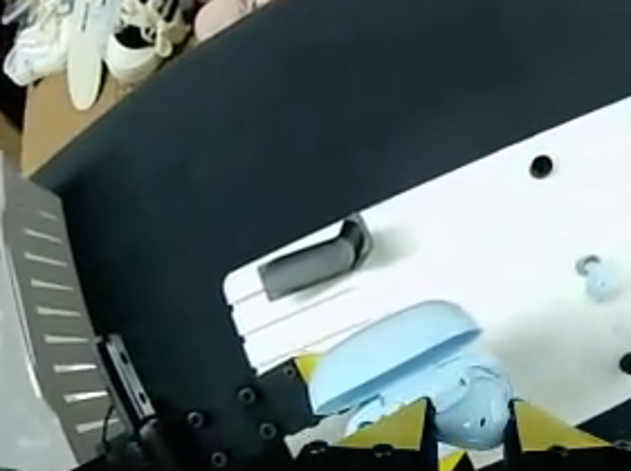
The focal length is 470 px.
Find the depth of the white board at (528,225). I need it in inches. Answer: ~9.3 inches
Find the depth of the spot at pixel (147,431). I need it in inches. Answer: ~5.5 inches
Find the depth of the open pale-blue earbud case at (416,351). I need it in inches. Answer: ~4.2 inches
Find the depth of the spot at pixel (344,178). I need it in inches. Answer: ~11.2 inches
